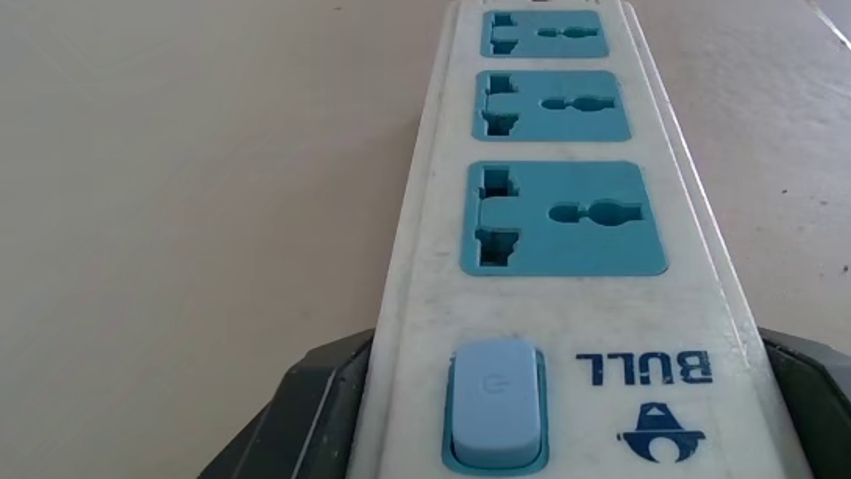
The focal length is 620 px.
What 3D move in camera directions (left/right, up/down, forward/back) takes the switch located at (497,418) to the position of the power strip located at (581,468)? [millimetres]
10 right, 6 down and 2 back

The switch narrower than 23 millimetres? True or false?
True

